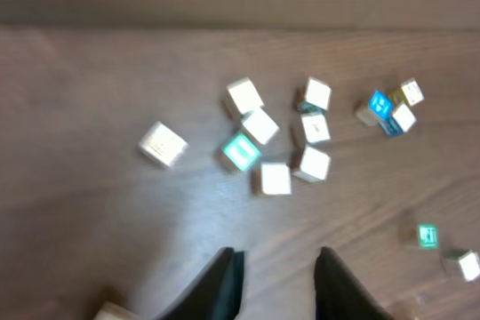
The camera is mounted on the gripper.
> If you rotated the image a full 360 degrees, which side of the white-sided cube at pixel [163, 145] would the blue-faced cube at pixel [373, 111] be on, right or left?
right
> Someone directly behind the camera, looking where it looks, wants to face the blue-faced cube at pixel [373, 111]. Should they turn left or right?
right
